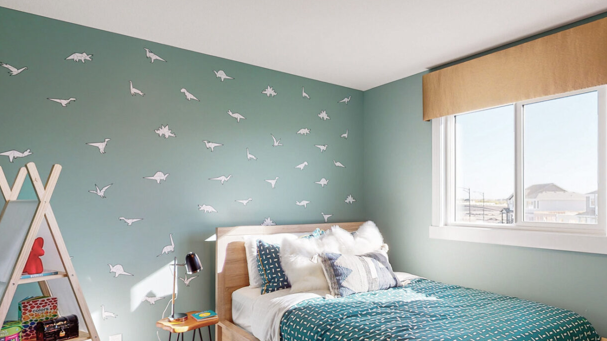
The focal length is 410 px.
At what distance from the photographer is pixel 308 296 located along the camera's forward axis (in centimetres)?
259

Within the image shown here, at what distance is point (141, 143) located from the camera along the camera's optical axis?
9.54 ft

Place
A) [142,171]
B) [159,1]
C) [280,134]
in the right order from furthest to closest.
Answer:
[280,134], [142,171], [159,1]

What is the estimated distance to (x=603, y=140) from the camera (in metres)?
2.35

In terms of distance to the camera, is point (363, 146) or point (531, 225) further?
point (363, 146)

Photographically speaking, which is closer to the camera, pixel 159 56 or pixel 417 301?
pixel 417 301

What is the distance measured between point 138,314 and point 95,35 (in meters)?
1.87

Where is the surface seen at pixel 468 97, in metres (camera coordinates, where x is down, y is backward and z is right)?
(-0.53, -3.04, 1.23)

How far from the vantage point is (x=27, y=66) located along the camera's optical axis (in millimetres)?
2590

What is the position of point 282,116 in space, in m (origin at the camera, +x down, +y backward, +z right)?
(-0.46, -3.62, -0.17)

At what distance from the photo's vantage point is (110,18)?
8.76 ft

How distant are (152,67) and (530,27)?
8.28 feet

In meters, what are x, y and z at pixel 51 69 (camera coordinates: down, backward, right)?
(-0.61, -2.66, -1.53)

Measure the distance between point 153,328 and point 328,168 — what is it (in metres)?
1.99

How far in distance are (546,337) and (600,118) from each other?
1366mm

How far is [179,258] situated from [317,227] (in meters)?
1.18

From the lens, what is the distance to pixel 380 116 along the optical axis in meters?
3.96

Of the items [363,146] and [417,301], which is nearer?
[417,301]

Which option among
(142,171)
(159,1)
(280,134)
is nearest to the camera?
(159,1)

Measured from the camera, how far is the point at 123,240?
2.78 meters

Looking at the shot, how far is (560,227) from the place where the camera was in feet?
8.36

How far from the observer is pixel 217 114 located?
10.7 ft

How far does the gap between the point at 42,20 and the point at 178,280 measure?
1863mm
